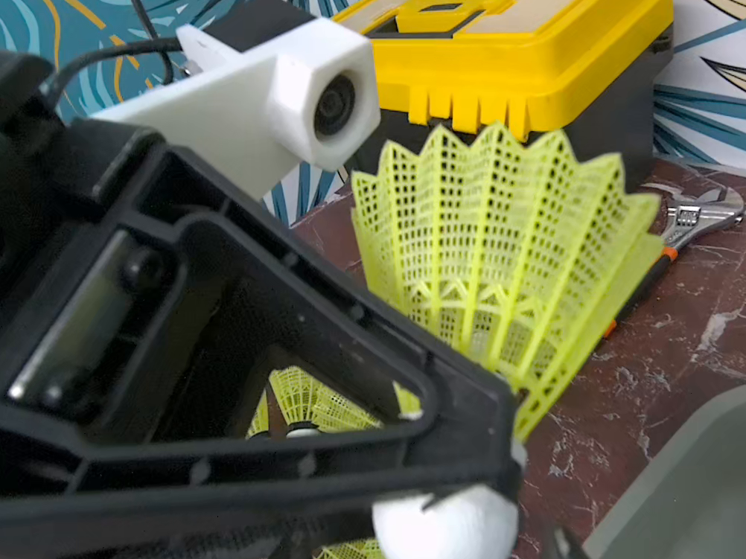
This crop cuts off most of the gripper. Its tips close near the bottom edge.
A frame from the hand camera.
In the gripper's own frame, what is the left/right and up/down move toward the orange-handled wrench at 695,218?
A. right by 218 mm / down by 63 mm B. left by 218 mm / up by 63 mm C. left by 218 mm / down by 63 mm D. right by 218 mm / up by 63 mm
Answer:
A. right by 218 mm / down by 63 mm
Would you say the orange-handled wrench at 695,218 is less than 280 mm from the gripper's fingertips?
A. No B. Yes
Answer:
A. No
